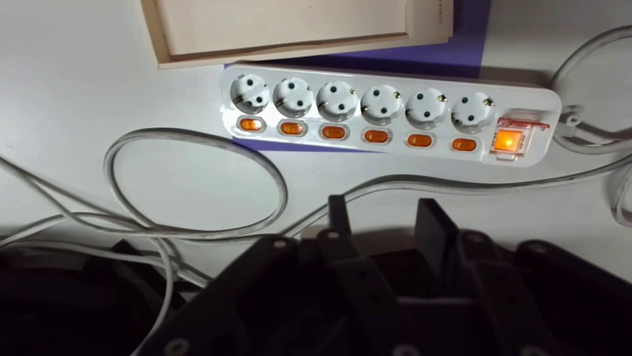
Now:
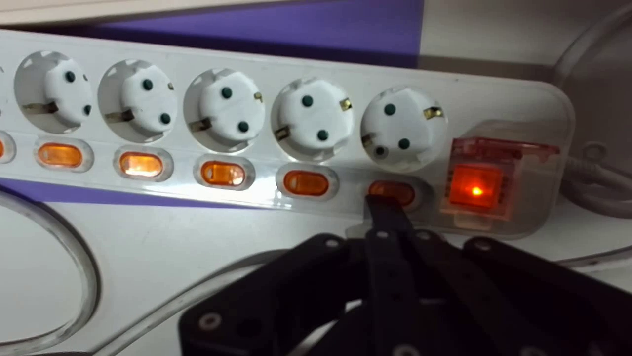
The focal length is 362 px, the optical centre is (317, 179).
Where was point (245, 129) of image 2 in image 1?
[384, 111]
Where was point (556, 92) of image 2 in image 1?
[553, 94]
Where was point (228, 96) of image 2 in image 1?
[377, 94]
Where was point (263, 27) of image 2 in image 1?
[392, 52]
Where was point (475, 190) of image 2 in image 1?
[507, 142]
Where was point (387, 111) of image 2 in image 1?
[463, 101]
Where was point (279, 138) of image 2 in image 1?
[406, 117]
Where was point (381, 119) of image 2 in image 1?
[459, 105]
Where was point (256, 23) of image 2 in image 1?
[388, 50]
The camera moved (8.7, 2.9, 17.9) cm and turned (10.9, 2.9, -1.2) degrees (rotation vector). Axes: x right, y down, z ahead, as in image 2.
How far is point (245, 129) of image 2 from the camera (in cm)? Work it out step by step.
In image 1: (384, 111)
Lens distortion: small
Without the rotation = (384, 111) rotated by (-10.9, -2.9, 1.2) degrees = (365, 182)
Shift in x = 365 - 245 = 120 px
Pixels from centre = 365 - 317 = 48 px
Depth = (focal length * move right - pixels from centre * move ahead) / shift = (362 * 8.7 - 48 * 17.9) / 120 = (3149.4 - 859.2) / 120 = 2290.2 / 120 = 19.1 cm
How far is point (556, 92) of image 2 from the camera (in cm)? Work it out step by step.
In image 1: (553, 94)
Lens distortion: small
Without the rotation = (553, 94) rotated by (-10.9, -2.9, 1.2) degrees = (523, 170)
Shift in y = 170 - 92 = 78 px
Pixels from centre = 170 - 179 = -9 px
Depth = (focal length * move down - pixels from centre * move ahead) / shift = (362 * 2.9 - (-9) * 17.9) / 78 = (1049.8 - (-161.1)) / 78 = 1210.9 / 78 = 15.5 cm
